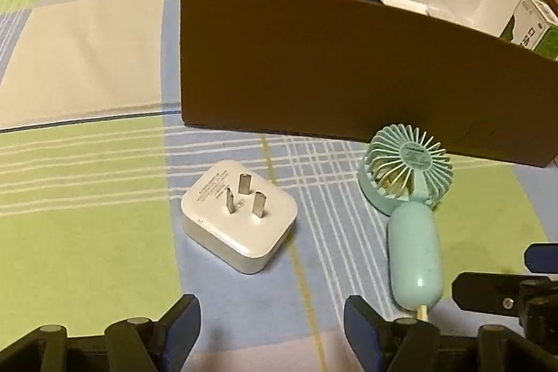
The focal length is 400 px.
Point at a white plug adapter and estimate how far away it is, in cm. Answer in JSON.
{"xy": [239, 214], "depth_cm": 22.1}
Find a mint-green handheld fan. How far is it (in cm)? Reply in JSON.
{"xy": [405, 168], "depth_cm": 24.8}
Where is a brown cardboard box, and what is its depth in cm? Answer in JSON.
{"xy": [283, 60], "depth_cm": 22.8}
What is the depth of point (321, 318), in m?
0.226
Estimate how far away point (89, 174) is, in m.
0.248
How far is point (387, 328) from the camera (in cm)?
10.8
